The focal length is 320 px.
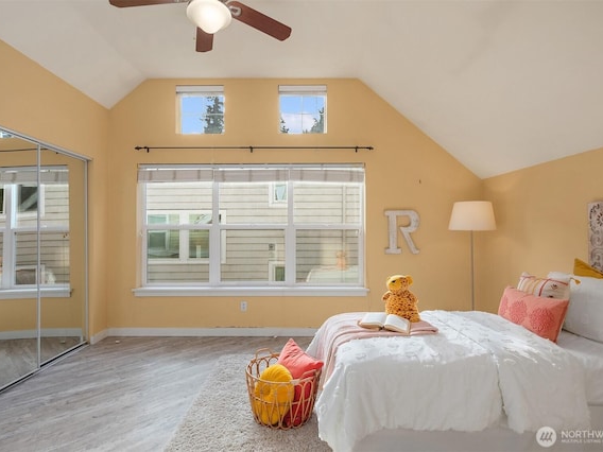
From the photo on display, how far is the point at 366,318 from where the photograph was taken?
2185mm

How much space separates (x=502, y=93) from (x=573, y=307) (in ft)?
5.44

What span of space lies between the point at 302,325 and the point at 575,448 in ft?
8.29

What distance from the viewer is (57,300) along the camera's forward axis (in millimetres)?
3043

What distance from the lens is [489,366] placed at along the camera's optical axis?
1649mm

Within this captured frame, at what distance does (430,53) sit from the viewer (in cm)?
271

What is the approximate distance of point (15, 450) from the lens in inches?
72.5

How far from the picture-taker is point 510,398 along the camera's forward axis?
5.25ft

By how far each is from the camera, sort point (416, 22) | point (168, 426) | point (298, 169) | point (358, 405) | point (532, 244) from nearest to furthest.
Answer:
point (358, 405) < point (168, 426) < point (416, 22) < point (532, 244) < point (298, 169)

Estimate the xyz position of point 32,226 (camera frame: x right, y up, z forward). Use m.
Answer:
(-2.32, 0.00, 2.72)

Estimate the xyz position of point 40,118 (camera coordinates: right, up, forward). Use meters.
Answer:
(-2.28, 0.94, 2.76)

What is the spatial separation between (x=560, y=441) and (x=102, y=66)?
4541 mm

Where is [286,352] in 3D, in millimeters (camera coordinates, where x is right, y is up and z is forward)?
(-107, -873, 2217)

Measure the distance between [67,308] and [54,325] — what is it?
0.20m

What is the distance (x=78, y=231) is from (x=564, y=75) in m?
4.37

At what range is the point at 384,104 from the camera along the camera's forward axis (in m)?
3.82

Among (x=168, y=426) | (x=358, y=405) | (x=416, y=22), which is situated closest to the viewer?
(x=358, y=405)

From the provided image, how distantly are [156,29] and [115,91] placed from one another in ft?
3.54

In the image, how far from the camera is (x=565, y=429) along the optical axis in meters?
1.63

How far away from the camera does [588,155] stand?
252 cm

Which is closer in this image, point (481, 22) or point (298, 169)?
point (481, 22)

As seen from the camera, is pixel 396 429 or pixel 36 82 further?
pixel 36 82
